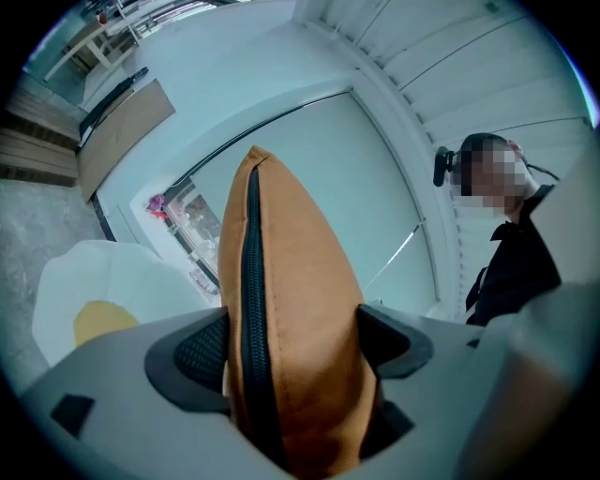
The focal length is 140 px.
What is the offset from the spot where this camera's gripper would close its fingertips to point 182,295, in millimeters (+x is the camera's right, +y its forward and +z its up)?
(-658, 508, -262)

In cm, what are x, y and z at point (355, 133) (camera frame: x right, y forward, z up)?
(53.9, 113.4, 102.1)

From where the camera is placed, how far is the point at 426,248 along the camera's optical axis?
1.506m

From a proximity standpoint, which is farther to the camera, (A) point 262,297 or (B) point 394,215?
(B) point 394,215

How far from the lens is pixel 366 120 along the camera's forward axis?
1148 millimetres

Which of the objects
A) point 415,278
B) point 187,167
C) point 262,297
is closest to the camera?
point 262,297

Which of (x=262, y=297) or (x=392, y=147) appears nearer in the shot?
(x=262, y=297)

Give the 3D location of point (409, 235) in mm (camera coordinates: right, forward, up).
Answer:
(1248, 1388, 34)

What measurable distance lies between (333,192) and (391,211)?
2.240ft

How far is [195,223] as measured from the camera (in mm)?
1125

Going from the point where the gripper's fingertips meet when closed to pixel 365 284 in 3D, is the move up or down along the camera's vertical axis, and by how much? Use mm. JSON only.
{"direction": "down", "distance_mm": 398}

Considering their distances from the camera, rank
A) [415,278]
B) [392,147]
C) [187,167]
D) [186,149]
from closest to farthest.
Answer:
[186,149] → [187,167] → [392,147] → [415,278]

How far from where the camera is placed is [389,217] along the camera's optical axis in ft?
4.229

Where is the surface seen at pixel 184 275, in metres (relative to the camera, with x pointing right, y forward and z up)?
(-0.671, 0.674, -0.212)

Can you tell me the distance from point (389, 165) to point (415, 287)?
1570mm

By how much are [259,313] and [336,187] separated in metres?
1.203

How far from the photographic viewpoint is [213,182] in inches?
37.36

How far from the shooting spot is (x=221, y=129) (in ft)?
2.479

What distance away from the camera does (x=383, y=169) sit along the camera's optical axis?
1.229m

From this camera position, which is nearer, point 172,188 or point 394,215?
point 172,188

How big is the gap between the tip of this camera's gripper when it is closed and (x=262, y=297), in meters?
0.047

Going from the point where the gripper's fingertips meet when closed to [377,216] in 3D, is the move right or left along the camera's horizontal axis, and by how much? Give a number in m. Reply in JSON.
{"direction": "right", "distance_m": 0.731}

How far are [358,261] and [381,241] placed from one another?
31.8 cm

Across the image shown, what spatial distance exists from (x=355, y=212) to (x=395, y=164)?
0.786 m

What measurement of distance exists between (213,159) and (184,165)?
23.2 centimetres

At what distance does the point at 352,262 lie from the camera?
48.21 inches

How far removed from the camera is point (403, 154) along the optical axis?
1.184 meters
